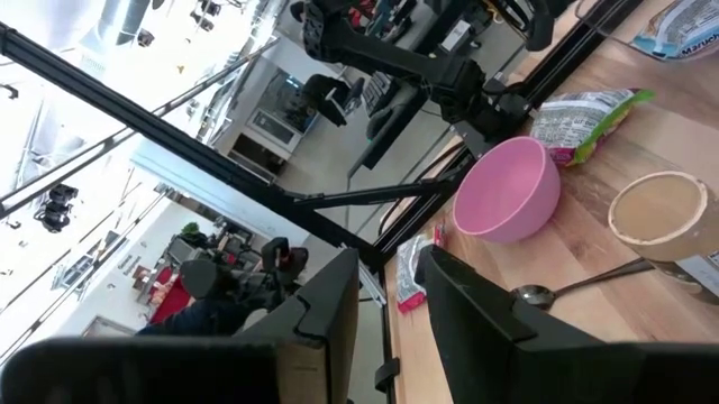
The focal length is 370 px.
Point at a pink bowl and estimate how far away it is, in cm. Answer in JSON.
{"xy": [508, 194], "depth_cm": 52.3}
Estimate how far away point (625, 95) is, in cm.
42.5
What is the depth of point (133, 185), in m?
4.206
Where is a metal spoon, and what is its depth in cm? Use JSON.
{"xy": [537, 295], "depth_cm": 40.3}
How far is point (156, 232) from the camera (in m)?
4.320
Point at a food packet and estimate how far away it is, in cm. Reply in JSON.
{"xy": [580, 117], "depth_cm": 44.4}
